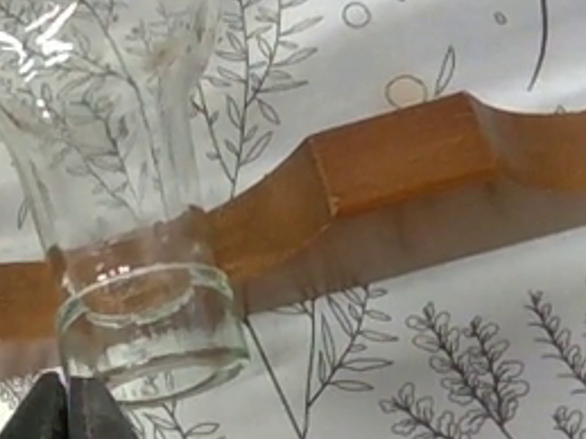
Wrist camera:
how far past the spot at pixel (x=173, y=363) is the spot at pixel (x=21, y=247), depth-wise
That's about 0.041 metres.

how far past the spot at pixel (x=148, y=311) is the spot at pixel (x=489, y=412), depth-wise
That's about 0.026 metres.

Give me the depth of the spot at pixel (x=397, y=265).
The camera is 0.189 metres from the spot at pixel (x=397, y=265).

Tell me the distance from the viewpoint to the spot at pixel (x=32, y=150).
Roughly 0.161 metres.

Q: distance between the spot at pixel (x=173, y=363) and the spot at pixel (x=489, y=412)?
Close to 0.060 metres.

